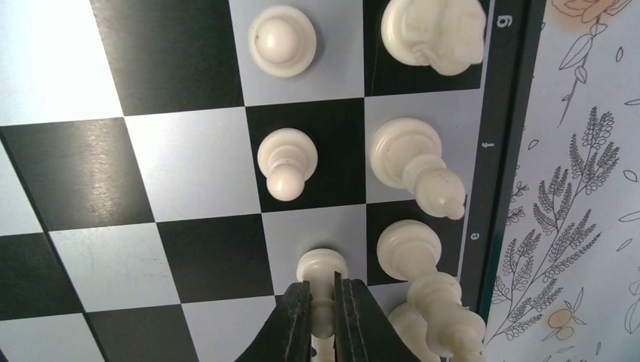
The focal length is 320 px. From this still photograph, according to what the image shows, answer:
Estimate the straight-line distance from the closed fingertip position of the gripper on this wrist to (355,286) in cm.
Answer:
1.4

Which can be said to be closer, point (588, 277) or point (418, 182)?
point (418, 182)

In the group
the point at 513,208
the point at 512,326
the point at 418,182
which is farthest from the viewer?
the point at 512,326

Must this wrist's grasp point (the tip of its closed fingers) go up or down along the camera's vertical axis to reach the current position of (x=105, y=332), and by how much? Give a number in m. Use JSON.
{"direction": "down", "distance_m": 0.018}

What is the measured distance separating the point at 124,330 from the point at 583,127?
17.5 centimetres

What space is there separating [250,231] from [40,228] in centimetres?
6.2

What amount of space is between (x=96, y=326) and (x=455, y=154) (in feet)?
0.430

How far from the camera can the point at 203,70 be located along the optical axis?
8.1 centimetres

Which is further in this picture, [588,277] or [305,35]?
[588,277]

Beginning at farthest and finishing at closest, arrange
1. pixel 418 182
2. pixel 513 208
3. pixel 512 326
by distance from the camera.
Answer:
pixel 512 326, pixel 513 208, pixel 418 182

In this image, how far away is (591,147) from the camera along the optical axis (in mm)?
115

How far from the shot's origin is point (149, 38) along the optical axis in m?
0.078

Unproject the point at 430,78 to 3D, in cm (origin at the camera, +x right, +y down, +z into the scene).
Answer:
(2.9, -2.8, 8.5)

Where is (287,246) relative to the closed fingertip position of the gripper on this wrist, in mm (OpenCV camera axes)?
(-13, -14, 7)

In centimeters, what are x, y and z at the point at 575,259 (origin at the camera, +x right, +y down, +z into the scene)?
(10.7, 3.2, 13.5)

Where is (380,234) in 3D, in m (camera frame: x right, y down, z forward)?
(0.019, 0.016, 0.103)

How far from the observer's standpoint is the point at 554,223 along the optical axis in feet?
0.416

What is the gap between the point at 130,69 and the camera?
0.262 feet

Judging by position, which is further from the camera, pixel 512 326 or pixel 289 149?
pixel 512 326

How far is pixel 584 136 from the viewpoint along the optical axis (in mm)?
113

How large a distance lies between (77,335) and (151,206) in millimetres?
61

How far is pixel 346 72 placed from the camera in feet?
0.274

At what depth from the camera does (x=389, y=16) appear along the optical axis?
7.6cm

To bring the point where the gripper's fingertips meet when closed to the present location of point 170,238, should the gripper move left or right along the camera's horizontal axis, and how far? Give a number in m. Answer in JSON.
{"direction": "left", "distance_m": 0.048}

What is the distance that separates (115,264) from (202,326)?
0.036m

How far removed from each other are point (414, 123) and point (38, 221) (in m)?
0.111

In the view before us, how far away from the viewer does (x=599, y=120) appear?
11.1 cm
